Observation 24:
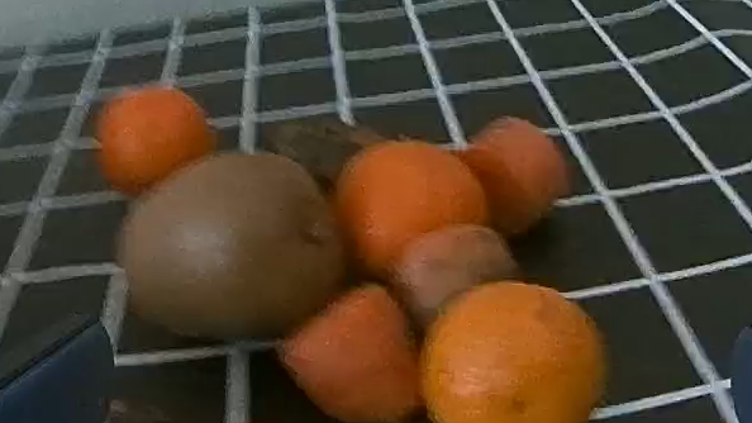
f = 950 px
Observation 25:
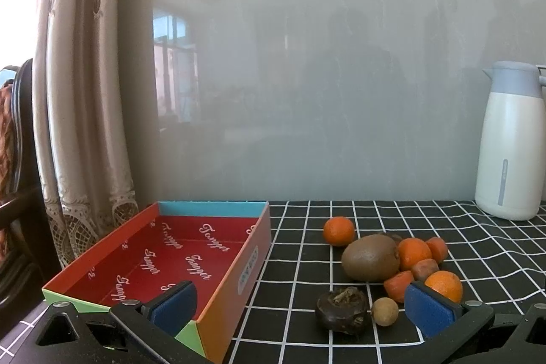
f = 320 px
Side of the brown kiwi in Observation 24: left.
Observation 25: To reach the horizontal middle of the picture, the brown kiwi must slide left.
